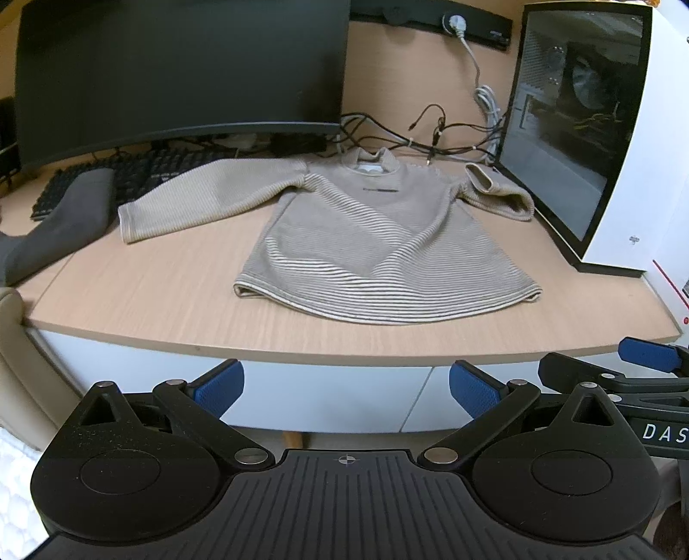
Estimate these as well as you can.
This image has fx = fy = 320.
The estimated depth of the point at (137,312) from the camera is 275 millimeters.
The distance from the point at (243,241) to the point at (578,355) is 417 millimeters.
In this image, the depth of the point at (429,401) is roughly 327 millimeters.
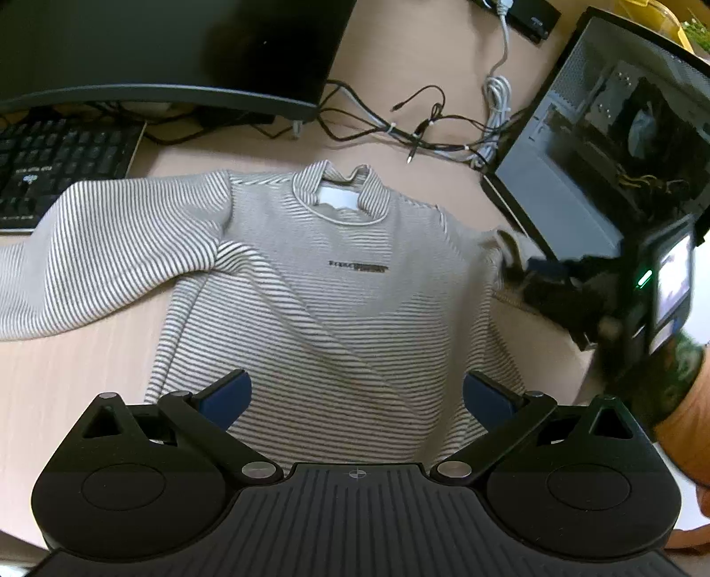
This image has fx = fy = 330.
The estimated depth of the point at (478,114) from the camera is 511 millimeters.
The distance from the point at (408,312) to the point at (478,114) is 447 millimeters.
In this image, the depth of the point at (356,157) is roughly 446 millimeters.
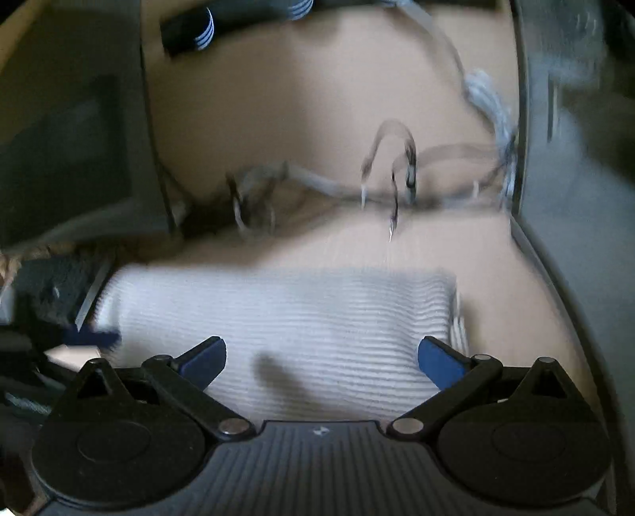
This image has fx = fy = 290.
The estimated depth of the point at (458,398) from the camera is 65 millimeters.
The distance from the point at (500,452) to the point at (497,86) is 392 millimeters.
In this image, the depth of the point at (409,115) is roughly 337 millimeters.
